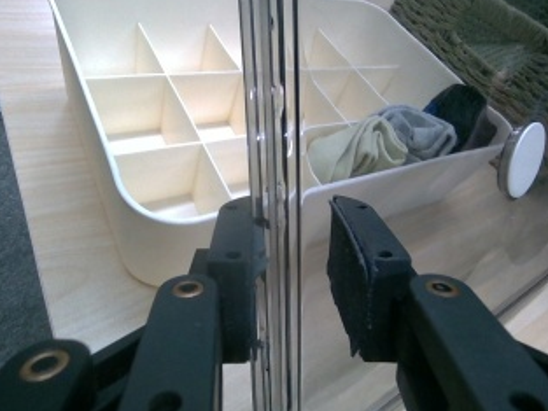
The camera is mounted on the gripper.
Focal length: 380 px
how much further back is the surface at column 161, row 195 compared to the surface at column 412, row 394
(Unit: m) 0.162 metres
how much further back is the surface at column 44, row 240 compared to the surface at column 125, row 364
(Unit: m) 0.137 metres
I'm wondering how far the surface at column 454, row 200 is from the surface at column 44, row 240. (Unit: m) 0.322 metres
